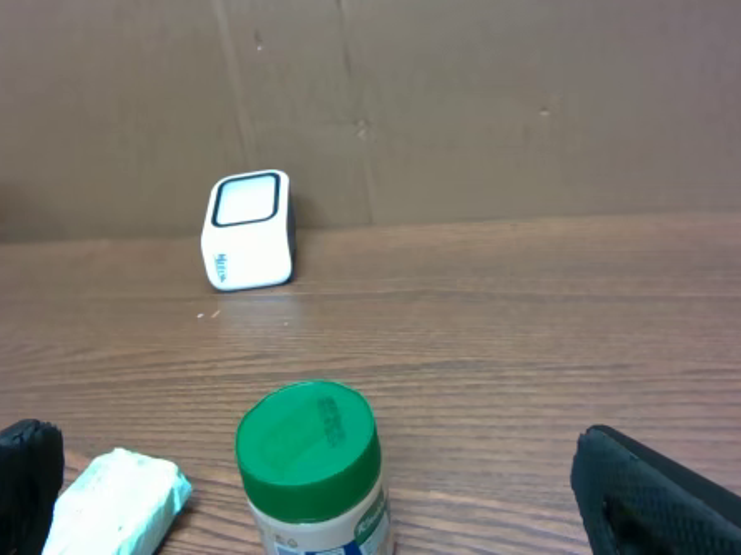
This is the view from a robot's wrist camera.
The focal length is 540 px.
[request] What's the remaining forward stroke to the green-lidded jar? Measure in cm.
[reply] Roughly 11.3 cm ahead of the tips.
